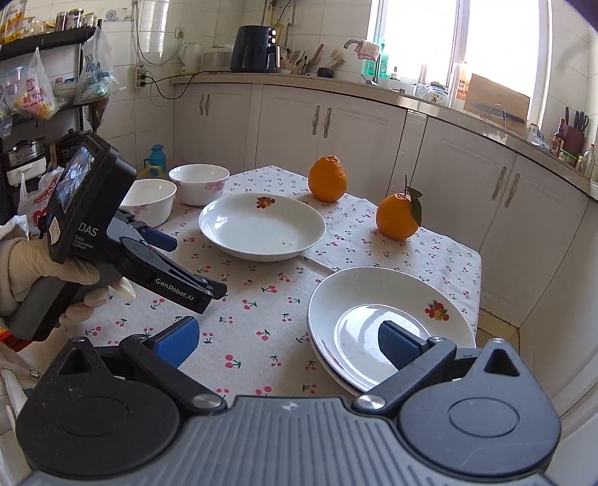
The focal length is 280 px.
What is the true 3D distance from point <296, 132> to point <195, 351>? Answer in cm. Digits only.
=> 124.1
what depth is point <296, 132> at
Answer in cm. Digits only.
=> 125.9
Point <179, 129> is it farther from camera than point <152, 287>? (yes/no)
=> yes
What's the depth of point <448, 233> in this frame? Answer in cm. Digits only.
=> 102.0
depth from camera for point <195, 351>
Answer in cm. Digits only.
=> 23.5
